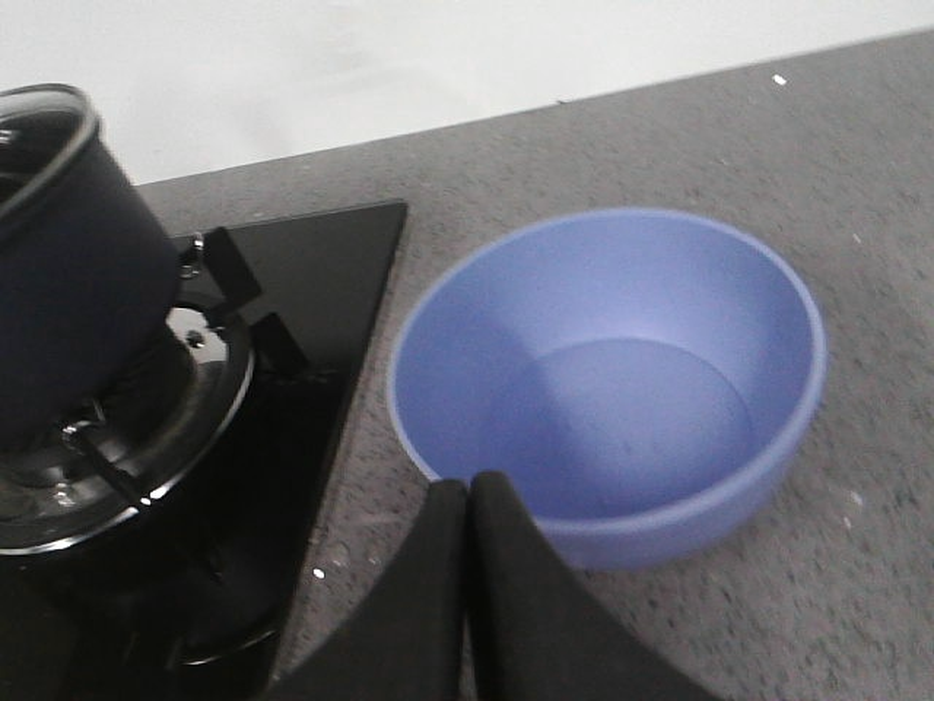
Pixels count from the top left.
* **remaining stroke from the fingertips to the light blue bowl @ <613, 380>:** 18.6 centimeters
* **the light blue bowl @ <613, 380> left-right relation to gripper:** right
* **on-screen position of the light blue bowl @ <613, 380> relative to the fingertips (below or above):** above
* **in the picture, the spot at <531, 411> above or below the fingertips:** above
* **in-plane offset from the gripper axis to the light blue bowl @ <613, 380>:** right: 6.4 centimeters; down: 5.7 centimeters
